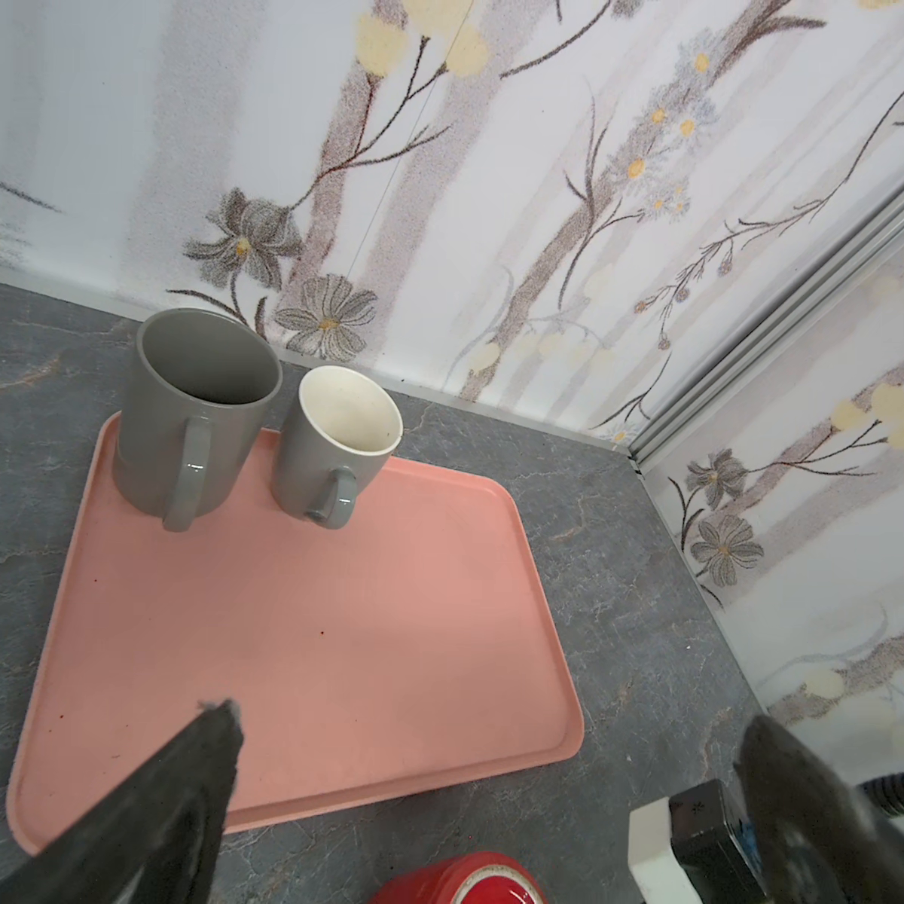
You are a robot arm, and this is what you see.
- What is the lateral distance, with direction, from the gripper tips to the tall grey mug located at <196, 371>?
- 7.6 inches left
- Side of the pink tray located at <373, 635> with respect to the end effector: left or right?
- Left
- How far ahead of your fingertips is the tall grey mug located at <196, 371>, counting only the way the gripper faces?
- 10.6 inches
